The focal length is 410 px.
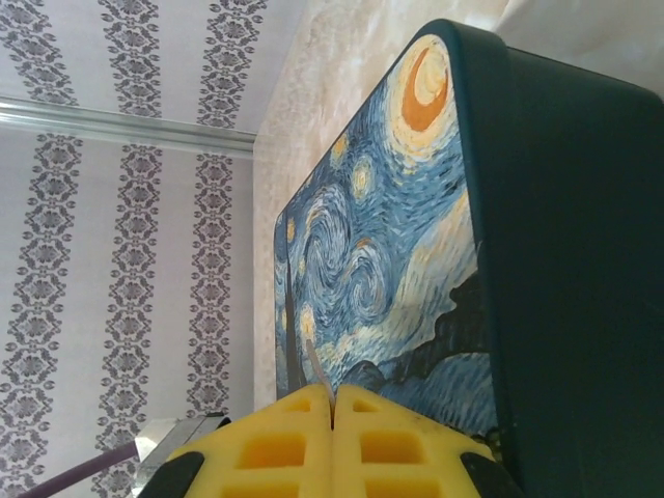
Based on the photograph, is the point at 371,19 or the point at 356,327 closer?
the point at 356,327

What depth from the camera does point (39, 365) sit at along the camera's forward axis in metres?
0.631

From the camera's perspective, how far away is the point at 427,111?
0.096 m

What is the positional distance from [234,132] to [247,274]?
287 millimetres

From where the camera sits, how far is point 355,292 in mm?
131

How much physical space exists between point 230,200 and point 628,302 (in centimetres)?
77.4

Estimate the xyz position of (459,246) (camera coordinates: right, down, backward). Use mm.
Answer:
(26, -1, -84)

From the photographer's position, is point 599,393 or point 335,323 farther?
point 335,323

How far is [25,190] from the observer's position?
2.241ft

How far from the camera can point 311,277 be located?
0.175m

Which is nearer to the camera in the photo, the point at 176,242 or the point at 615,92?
the point at 615,92

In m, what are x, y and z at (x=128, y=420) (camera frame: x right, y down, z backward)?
(-0.330, 0.270, -0.653)

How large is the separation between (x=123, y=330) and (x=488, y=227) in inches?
28.70

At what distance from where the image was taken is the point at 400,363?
10.4 cm

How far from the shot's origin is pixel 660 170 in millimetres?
107

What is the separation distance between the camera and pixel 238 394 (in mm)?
718

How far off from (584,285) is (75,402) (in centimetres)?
75.0

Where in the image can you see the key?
(321,375)
